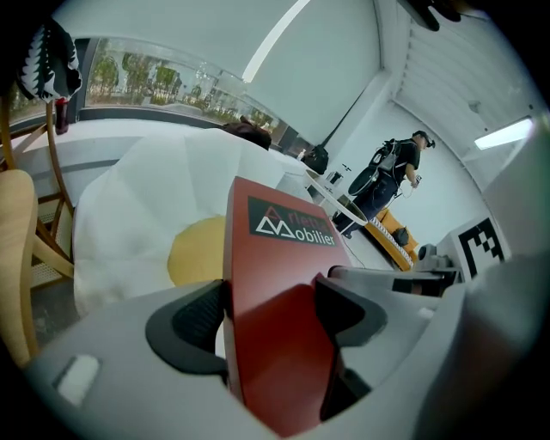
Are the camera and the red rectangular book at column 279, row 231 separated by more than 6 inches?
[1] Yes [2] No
2

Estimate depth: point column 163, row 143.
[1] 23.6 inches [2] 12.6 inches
2

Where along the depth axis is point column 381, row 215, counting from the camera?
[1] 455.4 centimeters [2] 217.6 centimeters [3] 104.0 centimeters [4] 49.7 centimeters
2

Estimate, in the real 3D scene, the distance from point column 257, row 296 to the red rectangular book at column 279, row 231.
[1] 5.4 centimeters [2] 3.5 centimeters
1

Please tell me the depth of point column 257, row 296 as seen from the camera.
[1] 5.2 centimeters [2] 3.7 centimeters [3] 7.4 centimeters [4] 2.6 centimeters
3

